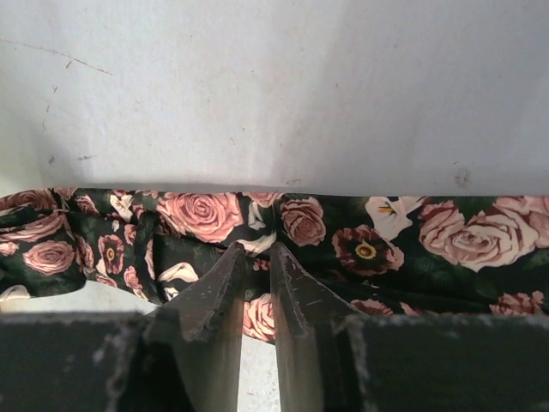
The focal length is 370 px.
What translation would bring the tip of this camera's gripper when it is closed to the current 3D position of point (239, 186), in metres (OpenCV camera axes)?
(-0.007, -0.026, 0.002)

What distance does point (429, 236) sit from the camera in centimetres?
11.3

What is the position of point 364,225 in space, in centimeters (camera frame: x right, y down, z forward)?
(2.9, 0.6, 12.2)

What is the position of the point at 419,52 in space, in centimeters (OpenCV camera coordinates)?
(4.0, -4.3, 10.5)

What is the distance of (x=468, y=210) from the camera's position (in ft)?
0.35

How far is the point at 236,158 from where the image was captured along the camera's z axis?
0.15m

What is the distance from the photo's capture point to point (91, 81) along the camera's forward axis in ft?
0.56

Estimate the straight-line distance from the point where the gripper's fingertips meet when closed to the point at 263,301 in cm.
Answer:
2.1

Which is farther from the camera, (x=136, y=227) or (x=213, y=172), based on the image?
(x=136, y=227)

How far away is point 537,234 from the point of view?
0.10 meters

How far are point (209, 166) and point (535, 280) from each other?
4.62 inches

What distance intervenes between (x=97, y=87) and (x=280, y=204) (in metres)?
0.11

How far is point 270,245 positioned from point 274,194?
2.0cm

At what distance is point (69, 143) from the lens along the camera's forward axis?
0.642 feet

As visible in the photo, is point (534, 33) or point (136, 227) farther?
point (136, 227)

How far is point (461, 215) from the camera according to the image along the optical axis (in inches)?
4.25

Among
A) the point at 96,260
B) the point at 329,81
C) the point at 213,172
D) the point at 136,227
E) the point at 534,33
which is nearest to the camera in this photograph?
the point at 534,33

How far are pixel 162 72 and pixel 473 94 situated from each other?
0.371 feet

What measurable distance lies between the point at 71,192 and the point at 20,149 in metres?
0.06

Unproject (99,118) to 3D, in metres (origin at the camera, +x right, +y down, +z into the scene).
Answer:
(-0.086, -0.043, 0.177)

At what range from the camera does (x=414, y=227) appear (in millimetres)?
115

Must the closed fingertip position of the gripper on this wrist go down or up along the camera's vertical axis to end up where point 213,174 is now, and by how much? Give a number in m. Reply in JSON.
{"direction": "up", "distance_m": 0.031}

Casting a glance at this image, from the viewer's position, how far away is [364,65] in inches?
4.44

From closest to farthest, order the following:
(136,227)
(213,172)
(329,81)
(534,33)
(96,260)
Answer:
(534,33) → (329,81) → (213,172) → (136,227) → (96,260)

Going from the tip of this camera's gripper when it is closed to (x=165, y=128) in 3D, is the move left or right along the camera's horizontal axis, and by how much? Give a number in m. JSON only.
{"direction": "left", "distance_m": 0.040}

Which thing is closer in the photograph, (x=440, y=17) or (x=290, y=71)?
(x=440, y=17)

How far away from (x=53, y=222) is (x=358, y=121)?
0.566ft
